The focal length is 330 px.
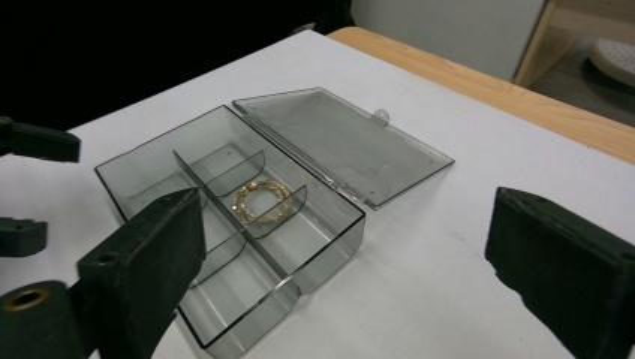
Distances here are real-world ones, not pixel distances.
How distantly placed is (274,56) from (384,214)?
30.5 cm

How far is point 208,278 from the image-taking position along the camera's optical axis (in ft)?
0.765

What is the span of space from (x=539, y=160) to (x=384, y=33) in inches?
54.55

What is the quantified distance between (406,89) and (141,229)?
0.369m

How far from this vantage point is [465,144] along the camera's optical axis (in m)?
0.316

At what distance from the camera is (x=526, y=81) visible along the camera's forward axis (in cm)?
134.7

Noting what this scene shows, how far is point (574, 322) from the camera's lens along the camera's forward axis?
0.221 feet

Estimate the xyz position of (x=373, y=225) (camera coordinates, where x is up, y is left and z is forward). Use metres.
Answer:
(-0.037, -0.045, 0.259)

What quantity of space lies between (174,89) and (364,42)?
0.298 meters

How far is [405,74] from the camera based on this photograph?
1.343 ft

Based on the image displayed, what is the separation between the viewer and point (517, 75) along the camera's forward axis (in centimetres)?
128.1

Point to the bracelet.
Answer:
(261, 202)

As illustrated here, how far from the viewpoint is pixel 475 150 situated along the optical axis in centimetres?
31.0

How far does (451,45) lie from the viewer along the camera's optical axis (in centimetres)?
136.4

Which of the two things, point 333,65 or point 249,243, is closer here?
point 249,243

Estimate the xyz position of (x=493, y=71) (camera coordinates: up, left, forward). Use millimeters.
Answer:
(444, -724, 1327)

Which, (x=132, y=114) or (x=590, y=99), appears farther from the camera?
(x=590, y=99)

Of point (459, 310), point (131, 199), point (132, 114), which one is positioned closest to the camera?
point (459, 310)
